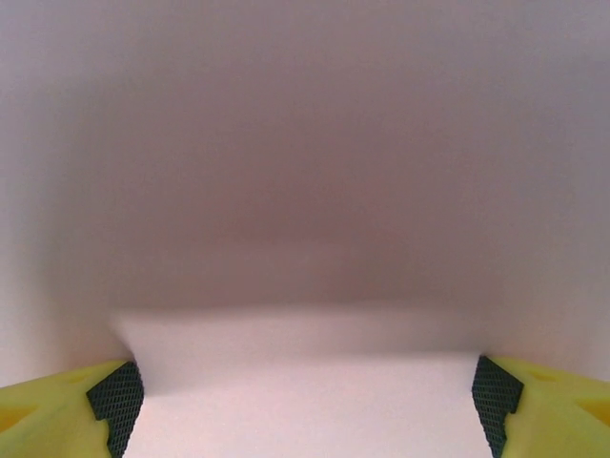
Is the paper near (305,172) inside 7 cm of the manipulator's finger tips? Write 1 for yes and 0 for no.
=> 1
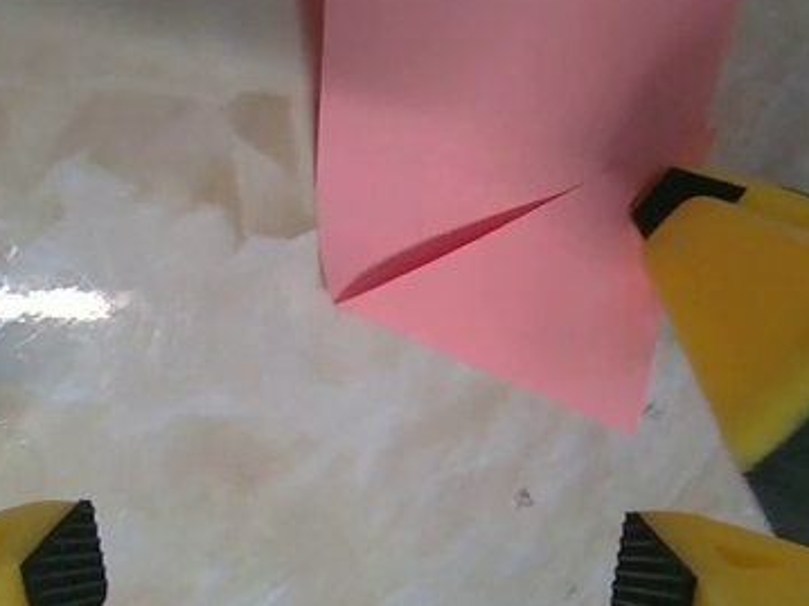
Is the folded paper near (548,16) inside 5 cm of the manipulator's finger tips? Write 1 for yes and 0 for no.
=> 0
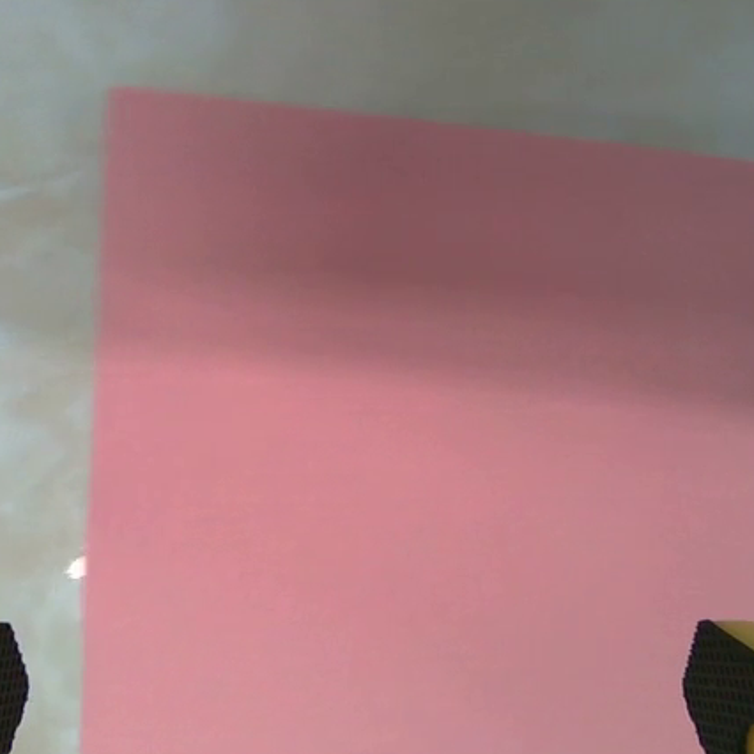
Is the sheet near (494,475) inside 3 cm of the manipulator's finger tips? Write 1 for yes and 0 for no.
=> 0
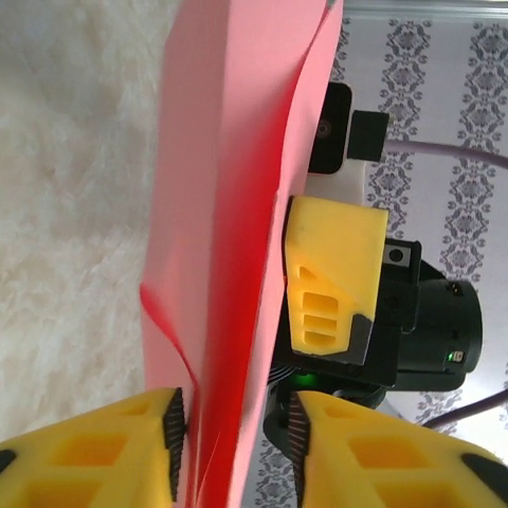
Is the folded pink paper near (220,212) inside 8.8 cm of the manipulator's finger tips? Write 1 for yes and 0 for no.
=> 1
